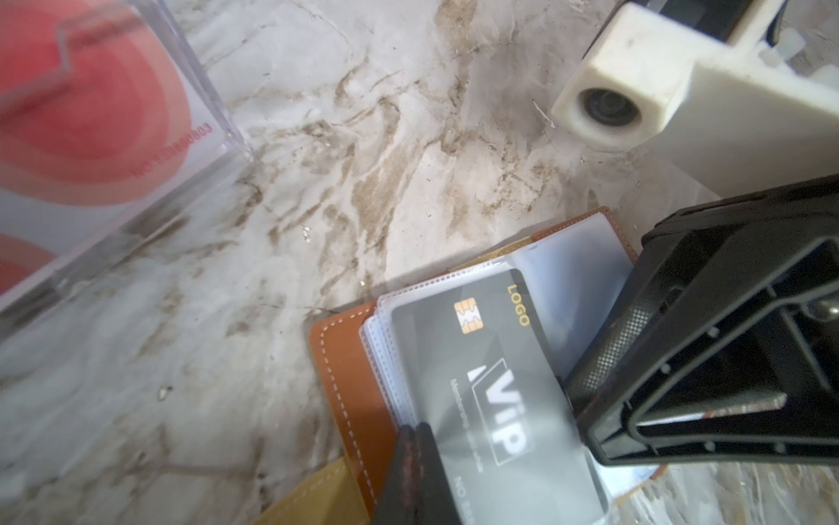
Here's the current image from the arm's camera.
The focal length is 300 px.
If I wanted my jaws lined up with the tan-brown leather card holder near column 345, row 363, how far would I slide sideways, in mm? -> left: 22
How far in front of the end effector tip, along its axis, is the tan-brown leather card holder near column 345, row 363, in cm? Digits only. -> 1.7
